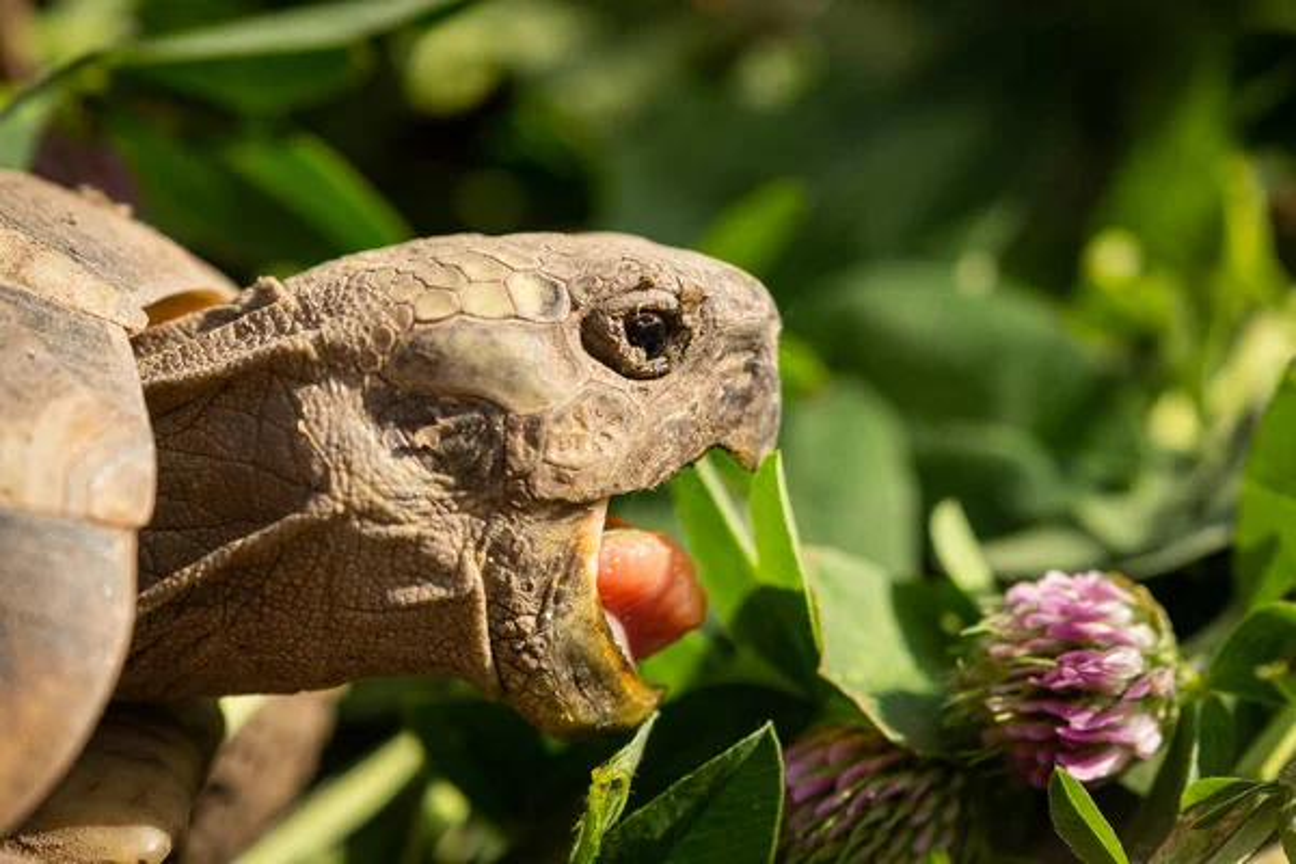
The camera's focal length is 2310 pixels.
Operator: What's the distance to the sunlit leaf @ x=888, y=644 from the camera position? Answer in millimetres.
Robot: 274
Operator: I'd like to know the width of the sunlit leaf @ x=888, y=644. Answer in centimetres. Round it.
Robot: 2
